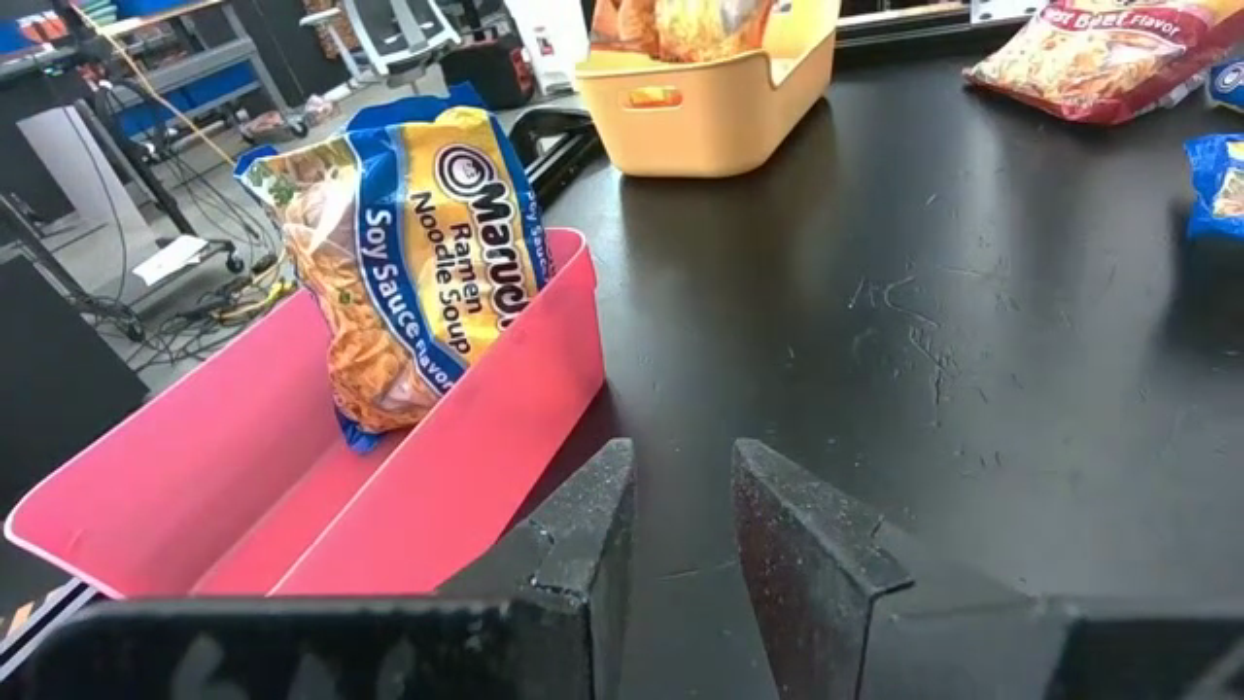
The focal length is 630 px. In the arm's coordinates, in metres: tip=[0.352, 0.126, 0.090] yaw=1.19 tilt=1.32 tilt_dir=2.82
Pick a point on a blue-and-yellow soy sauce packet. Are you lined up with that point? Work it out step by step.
Blue-and-yellow soy sauce packet: pixel (420, 263)
Going straight down, the gripper lands: below the picture
Offset right in the picture ≈ -0.098 m
Offset up in the picture ≈ 0.149 m
Picture right, in the arm's axes = (cos(yaw), sin(yaw)) = (cos(1.19), sin(1.19)) = (0.372, 0.928)
Picture up, in the arm's axes = (-sin(yaw), cos(yaw)) = (-0.928, 0.372)
Move = offset right × picture right + offset up × picture up = -0.098 × (0.372, 0.928) + 0.149 × (-0.928, 0.372) = (-0.175, -0.036) m
Goal = tip + move = (0.352, 0.126) + (-0.175, -0.036) = (0.177, 0.090) m
Distance to move = √((-0.175)² + (-0.036)²) = 0.179 m
Lined up (within 0.02 m)? 0.179 ≥ 0.02, so no
